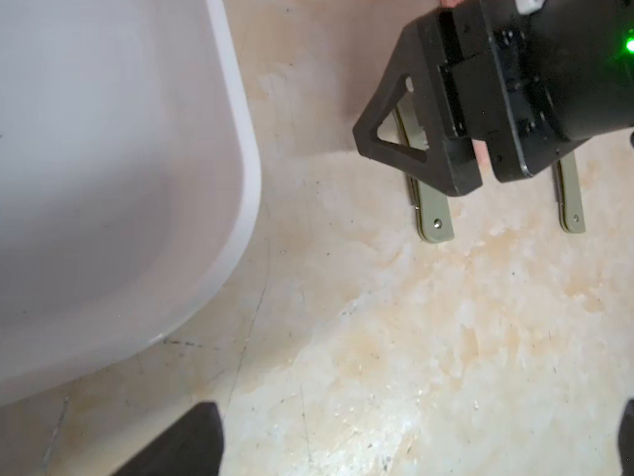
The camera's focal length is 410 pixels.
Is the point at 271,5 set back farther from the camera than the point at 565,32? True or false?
true
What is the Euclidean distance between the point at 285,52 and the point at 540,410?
I'd say 0.259 m.
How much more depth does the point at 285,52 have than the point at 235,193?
Around 0.082 m, I think.
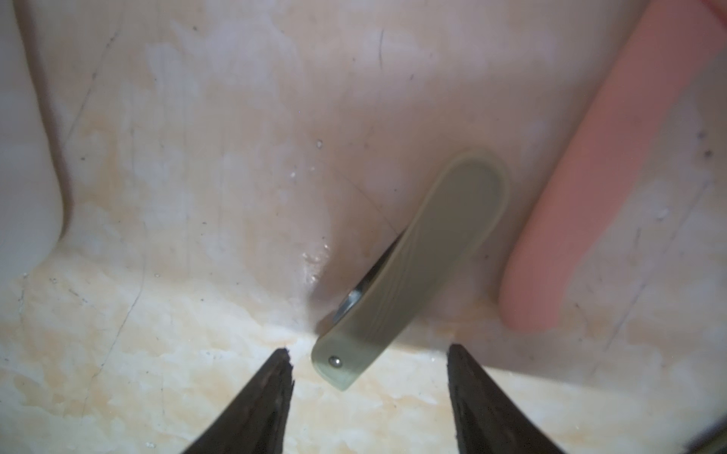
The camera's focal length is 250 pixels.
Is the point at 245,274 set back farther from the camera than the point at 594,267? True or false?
true
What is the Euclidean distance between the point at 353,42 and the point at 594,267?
I'd say 0.102 m.
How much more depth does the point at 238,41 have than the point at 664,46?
Around 0.020 m, I think.
